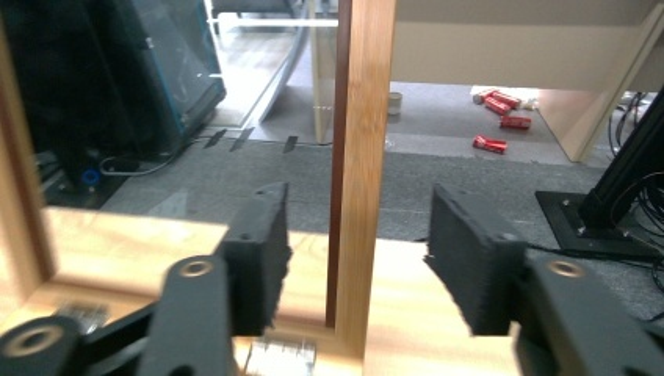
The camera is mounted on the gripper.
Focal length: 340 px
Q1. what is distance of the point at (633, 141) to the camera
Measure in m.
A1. 1.013 metres.

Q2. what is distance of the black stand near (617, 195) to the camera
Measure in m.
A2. 1.095 metres.

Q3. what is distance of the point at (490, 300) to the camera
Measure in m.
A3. 0.074 metres.

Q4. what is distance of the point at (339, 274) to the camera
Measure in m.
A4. 0.179 metres.

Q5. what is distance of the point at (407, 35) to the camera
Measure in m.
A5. 1.307 metres.

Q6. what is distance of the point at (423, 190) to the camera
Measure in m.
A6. 1.416 metres.

